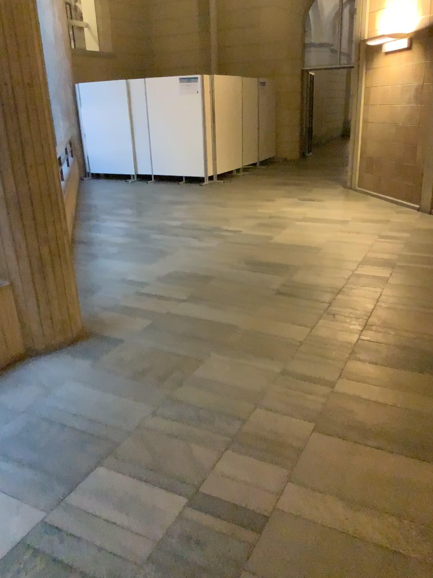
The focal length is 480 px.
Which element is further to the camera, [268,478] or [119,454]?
[119,454]

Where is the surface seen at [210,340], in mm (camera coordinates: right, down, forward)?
(-37, 374, 3078)

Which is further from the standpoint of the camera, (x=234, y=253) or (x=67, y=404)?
(x=234, y=253)

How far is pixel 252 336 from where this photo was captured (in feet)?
10.3

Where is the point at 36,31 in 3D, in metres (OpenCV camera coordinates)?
(-0.95, -1.32, 2.53)

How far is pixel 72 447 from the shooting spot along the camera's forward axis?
214 cm

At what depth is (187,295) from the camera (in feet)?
12.5

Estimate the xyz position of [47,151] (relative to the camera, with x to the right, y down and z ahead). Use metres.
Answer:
(-0.95, -0.74, 2.71)

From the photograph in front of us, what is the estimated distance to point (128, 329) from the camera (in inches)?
128

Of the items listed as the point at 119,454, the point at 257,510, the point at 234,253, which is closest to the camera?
the point at 257,510

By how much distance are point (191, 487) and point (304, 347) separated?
1315 millimetres

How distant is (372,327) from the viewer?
3188mm

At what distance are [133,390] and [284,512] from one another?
3.58ft

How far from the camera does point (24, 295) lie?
2871mm

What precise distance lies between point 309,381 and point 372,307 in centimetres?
116

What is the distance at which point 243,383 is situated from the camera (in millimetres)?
2604

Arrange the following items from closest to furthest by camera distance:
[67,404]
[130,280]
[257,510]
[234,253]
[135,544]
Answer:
[135,544], [257,510], [67,404], [130,280], [234,253]

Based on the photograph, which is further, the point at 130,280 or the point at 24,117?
the point at 130,280

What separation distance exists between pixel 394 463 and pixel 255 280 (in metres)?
2.29

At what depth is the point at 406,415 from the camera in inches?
90.0

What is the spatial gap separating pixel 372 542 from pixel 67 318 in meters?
2.16

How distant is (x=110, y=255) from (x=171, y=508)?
332cm

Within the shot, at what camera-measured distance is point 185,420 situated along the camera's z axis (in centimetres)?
232
